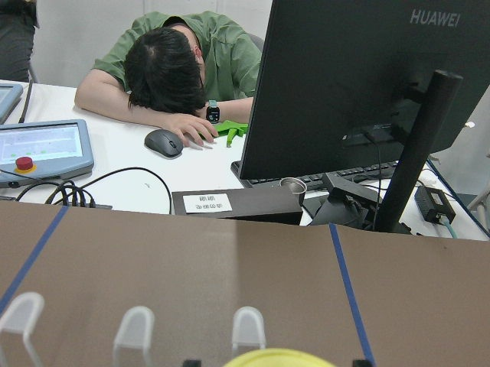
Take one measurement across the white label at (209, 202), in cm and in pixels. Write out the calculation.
True span ≈ 7.8 cm
Opposite edges: (185, 203), (229, 202)
Span in the image = √((229 - 185)² + (203 - 202)²) = 44 px
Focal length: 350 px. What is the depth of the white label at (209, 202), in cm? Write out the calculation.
Distance = focal length × true span / span in the image = 350 × 7.8 / 44 = 62.0 cm
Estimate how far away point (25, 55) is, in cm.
133.8
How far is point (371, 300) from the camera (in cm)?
44.5
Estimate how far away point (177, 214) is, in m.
0.586
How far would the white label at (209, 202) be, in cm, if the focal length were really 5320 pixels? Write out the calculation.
Distance = focal length × true span / span in the image = 5320 × 7.8 / 44 = 943.1 cm
